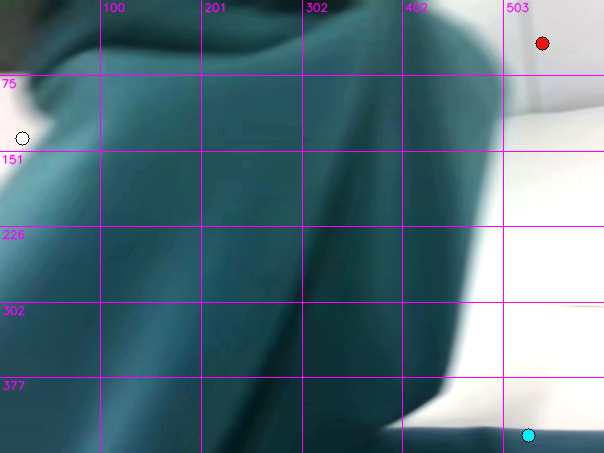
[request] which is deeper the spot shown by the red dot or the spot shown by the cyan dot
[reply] spot shown by the red dot
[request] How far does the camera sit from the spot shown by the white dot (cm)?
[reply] 68.5
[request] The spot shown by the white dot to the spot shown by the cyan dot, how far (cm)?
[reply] 63.6
